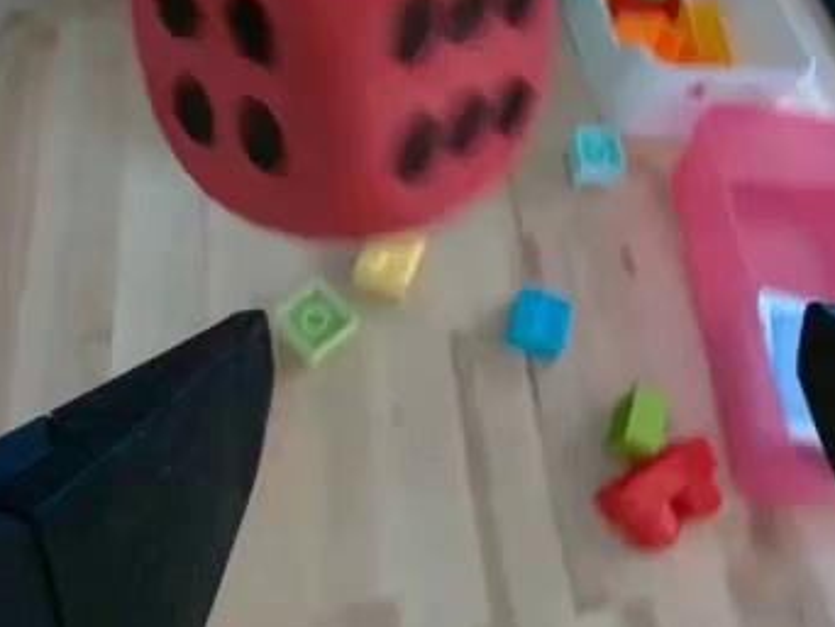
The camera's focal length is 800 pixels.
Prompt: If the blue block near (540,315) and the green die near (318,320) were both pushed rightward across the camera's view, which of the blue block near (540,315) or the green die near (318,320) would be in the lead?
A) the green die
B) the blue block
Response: B

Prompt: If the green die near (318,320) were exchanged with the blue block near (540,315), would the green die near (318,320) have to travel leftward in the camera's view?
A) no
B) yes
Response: A

